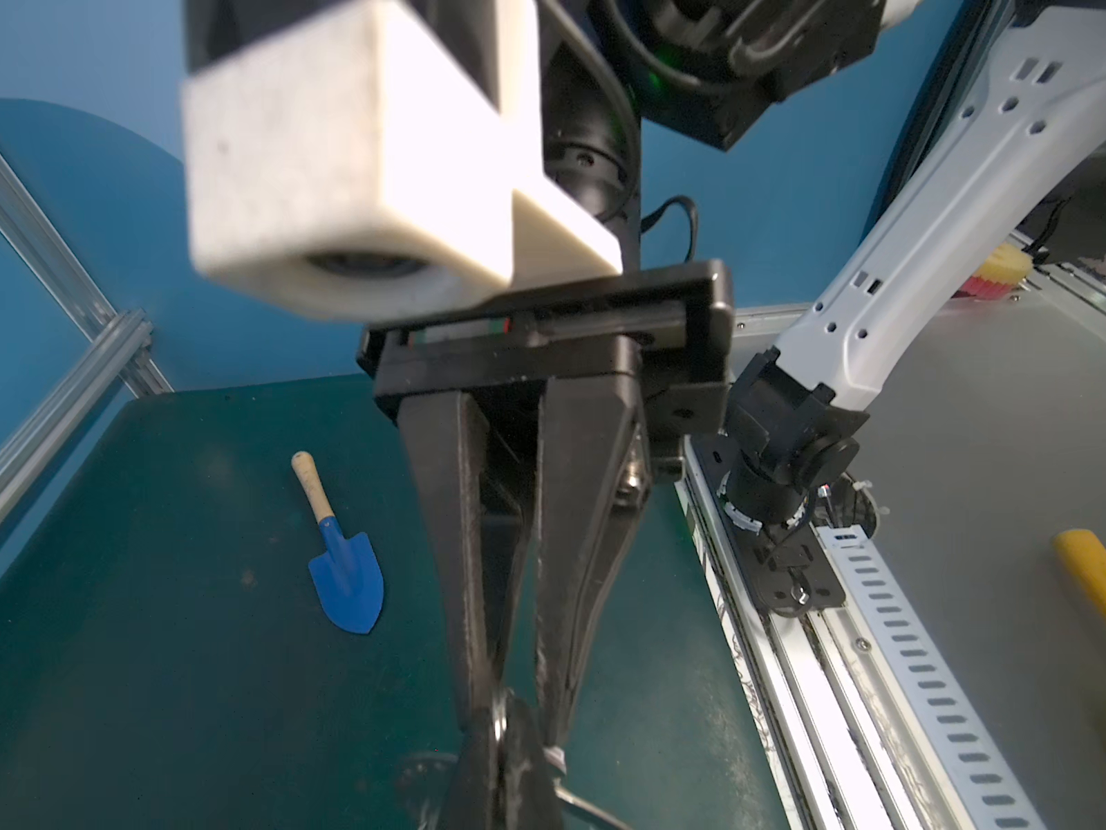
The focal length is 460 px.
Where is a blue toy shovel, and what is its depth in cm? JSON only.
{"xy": [345, 568], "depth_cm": 43.3}
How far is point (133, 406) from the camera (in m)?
0.65
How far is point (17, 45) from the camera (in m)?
0.44
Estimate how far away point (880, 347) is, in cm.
30.0
